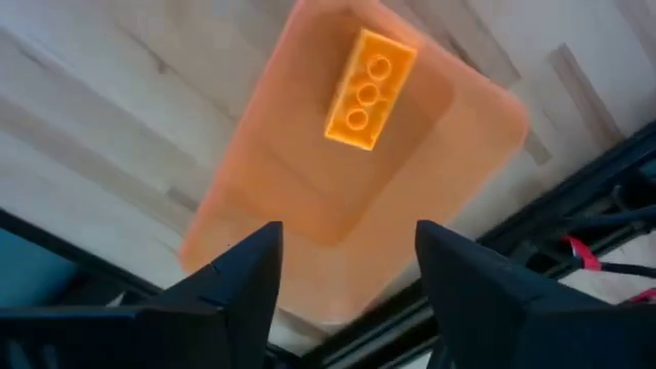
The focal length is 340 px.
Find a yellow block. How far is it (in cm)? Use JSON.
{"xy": [381, 59], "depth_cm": 16.7}
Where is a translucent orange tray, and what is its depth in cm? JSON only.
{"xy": [350, 195], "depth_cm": 25.2}
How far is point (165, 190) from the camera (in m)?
0.261
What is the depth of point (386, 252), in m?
0.241
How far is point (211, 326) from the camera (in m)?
0.053
